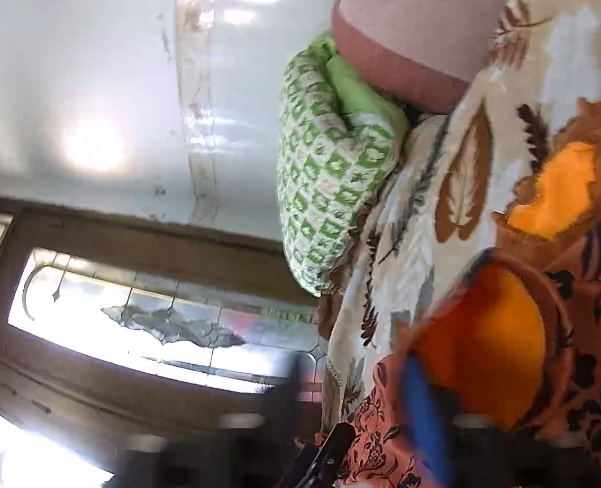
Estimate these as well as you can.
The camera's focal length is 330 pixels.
Is the camera more than 100 inches away from point x=98, y=217? No.
Of point x=223, y=332 and point x=273, y=221, which sits deeper in the scene? Tell me briefly. Point x=273, y=221 is deeper.
Along the viewing direction, how far away is point x=117, y=45, in inches? Tell me briefly. It's about 28.8 inches away.
